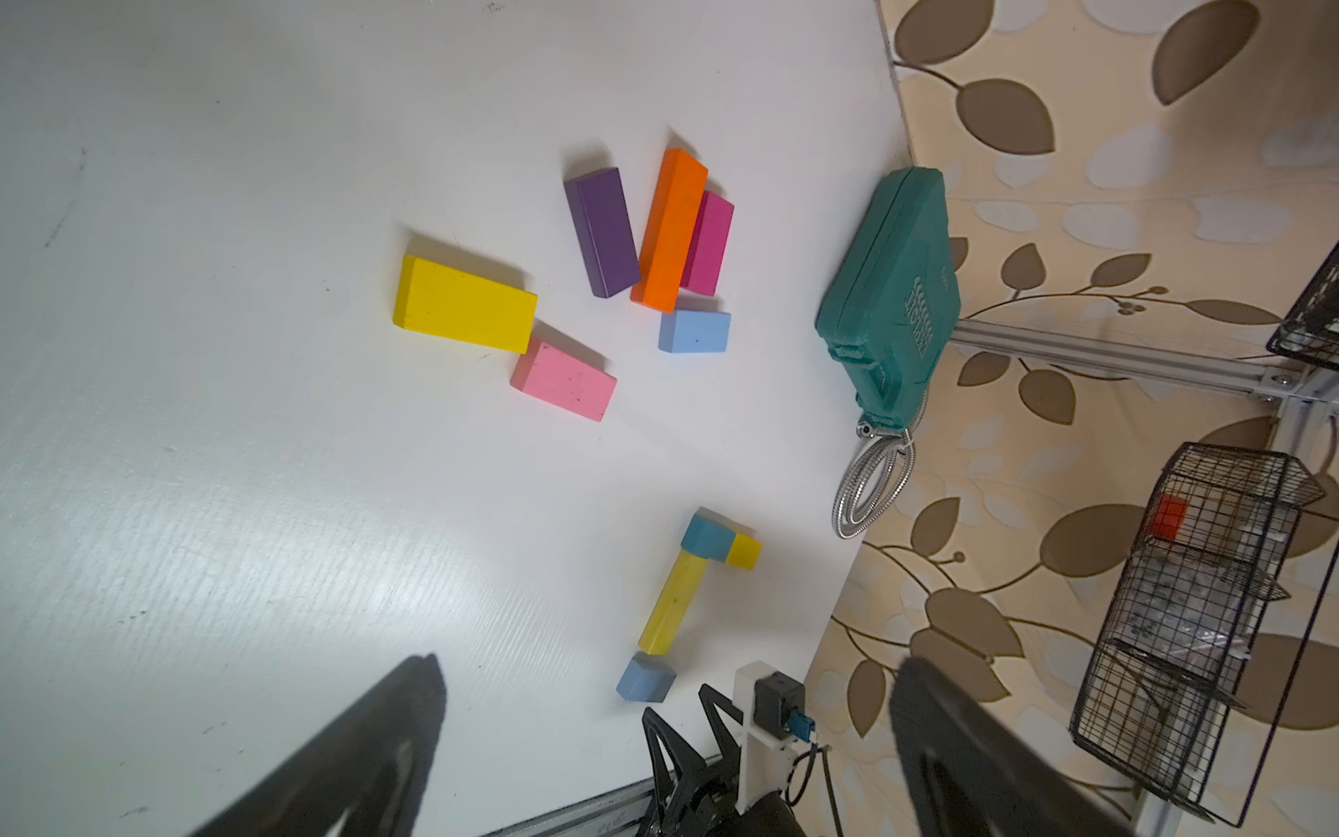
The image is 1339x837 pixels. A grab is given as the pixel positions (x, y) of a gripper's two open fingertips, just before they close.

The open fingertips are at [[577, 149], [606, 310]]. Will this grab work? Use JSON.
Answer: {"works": true}

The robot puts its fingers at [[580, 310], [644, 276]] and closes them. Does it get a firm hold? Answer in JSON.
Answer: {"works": false, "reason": "blocked"}

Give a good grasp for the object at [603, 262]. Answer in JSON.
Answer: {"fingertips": [[563, 248], [633, 221]]}

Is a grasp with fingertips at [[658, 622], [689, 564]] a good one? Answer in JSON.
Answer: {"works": false, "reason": "too_narrow"}

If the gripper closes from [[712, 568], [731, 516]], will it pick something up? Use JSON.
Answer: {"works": true}

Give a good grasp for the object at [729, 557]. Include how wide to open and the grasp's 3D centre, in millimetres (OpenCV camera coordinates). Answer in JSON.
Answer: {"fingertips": [[713, 570], [741, 520]], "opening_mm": 53, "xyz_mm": [59, 119, 462]}

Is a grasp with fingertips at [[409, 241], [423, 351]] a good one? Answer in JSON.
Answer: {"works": true}

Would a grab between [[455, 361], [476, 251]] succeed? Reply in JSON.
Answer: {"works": true}

